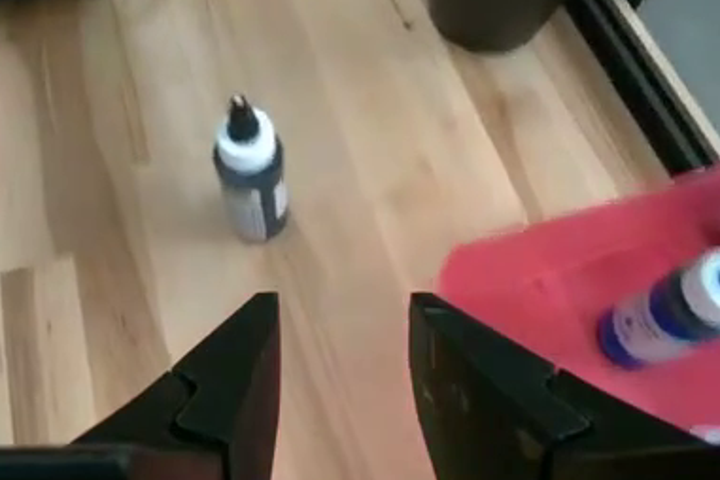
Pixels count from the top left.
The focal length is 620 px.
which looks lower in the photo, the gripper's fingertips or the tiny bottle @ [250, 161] the gripper's fingertips
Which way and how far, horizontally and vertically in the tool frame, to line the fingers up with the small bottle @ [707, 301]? right 15.8 centimetres / down 6.6 centimetres
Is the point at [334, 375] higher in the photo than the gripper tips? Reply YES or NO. NO
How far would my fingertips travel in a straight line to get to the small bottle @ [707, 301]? 21.1 centimetres
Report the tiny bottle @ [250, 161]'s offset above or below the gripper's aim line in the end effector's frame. down 2.2 centimetres
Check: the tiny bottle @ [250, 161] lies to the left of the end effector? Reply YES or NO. YES
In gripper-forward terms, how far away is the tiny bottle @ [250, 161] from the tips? 17.7 centimetres
